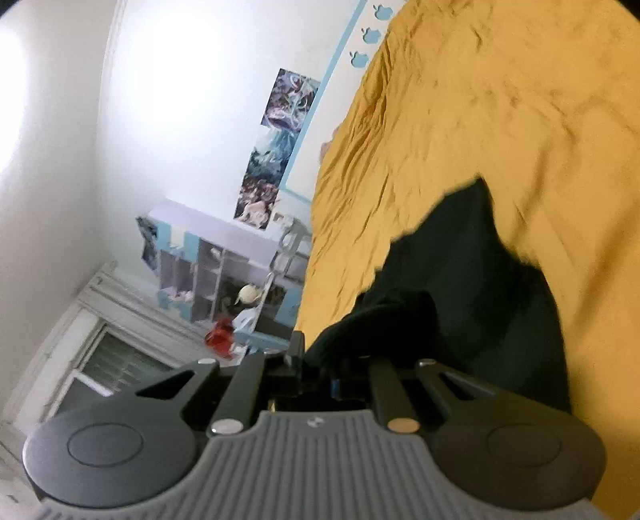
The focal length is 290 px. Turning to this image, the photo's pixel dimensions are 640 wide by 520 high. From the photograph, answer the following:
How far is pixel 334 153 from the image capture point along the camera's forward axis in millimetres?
1547

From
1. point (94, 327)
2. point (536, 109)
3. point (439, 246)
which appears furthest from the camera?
point (94, 327)

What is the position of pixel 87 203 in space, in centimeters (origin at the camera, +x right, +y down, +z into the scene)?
(-227.0, -65.8, 230.7)

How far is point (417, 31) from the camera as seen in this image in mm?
990

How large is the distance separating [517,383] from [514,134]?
1.000 feet

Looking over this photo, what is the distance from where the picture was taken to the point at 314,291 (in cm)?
129.3

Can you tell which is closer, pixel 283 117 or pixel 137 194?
pixel 283 117

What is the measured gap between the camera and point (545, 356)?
0.153 metres

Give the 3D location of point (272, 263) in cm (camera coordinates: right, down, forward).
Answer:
(-30.2, -4.5, 211.9)

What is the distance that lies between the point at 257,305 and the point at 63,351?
2.188m

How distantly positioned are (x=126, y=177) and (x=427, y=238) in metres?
2.738

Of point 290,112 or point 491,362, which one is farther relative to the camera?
point 290,112

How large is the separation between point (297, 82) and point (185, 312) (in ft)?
7.816

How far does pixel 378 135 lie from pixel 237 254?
1.425m

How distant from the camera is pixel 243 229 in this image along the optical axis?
2419 millimetres

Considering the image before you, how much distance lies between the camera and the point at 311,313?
46.36 inches

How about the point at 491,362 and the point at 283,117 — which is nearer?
the point at 491,362

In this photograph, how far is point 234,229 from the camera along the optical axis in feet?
7.849

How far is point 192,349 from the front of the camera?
9.082ft

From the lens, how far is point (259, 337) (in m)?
1.463

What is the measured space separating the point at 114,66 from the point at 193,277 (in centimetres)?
205.7

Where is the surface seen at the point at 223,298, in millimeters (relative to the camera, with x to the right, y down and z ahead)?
(-946, 302, 2988)

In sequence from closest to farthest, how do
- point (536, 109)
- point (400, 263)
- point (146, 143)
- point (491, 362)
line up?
point (491, 362) → point (536, 109) → point (400, 263) → point (146, 143)
